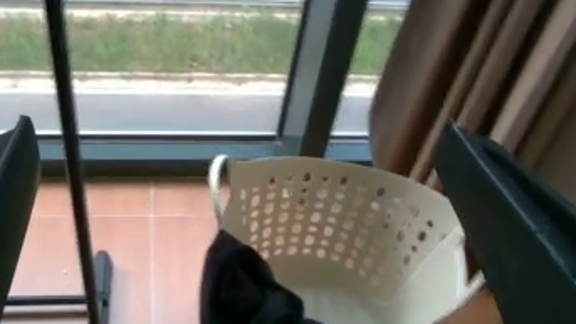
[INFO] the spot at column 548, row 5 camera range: 1.1 metres
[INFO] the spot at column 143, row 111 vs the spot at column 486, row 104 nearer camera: the spot at column 486, row 104
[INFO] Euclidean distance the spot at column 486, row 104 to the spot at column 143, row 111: 0.9 metres
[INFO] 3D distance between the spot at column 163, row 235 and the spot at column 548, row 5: 1.0 metres
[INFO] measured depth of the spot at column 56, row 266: 1.2 metres
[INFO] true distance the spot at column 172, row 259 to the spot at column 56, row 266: 0.3 metres
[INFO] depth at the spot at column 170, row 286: 1.3 metres
